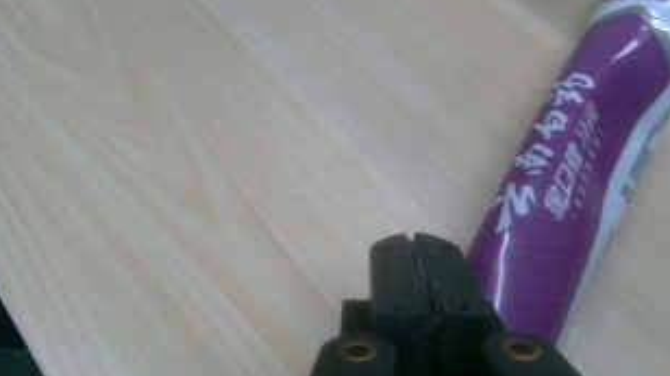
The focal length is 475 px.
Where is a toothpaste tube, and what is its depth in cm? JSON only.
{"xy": [571, 165], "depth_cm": 13.3}
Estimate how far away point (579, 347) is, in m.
0.130
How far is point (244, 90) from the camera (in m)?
0.164
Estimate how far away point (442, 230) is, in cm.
14.3
